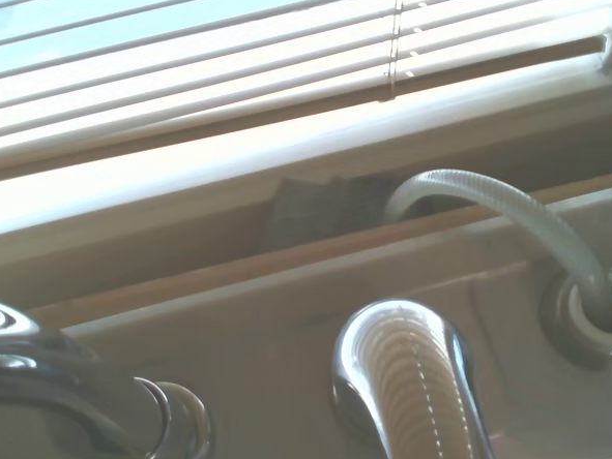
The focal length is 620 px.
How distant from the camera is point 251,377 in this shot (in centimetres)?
27.7

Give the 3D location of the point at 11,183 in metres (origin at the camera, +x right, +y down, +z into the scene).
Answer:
(-0.177, -0.028, 0.382)

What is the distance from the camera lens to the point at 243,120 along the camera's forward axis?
369mm

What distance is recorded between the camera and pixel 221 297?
291 mm

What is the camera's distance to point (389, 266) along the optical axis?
0.292 m

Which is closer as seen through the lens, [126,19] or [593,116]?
[126,19]

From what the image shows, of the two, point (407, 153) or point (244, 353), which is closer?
point (244, 353)

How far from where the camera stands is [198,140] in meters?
0.387

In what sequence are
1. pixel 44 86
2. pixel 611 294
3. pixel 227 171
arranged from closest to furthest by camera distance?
pixel 611 294 < pixel 44 86 < pixel 227 171

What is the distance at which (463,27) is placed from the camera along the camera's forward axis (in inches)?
13.94

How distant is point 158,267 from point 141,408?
0.865 ft

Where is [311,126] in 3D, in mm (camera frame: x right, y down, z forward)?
(3, -66, 398)

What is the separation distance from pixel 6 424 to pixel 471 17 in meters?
0.309

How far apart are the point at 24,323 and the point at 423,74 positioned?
292 mm

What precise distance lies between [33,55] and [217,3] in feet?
0.300

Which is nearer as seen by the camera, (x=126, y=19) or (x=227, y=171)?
(x=126, y=19)

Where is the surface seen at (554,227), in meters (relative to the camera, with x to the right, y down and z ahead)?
(0.104, -0.001, 0.259)

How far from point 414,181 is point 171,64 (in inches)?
5.51

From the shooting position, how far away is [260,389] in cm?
27.5

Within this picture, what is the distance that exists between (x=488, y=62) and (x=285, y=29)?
136mm

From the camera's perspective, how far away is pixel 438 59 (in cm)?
37.0

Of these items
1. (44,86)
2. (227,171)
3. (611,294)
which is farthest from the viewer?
(227,171)

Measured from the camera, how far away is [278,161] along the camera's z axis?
0.410m
